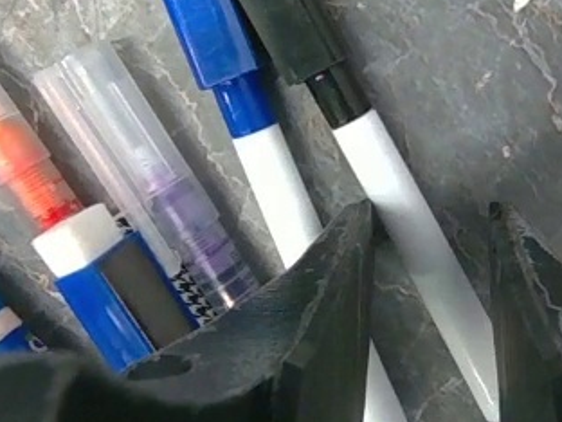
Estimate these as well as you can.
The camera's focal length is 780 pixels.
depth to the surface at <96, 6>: 0.15 m
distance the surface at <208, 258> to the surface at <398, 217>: 0.04 m
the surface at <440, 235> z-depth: 0.15 m
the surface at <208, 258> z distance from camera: 0.16 m
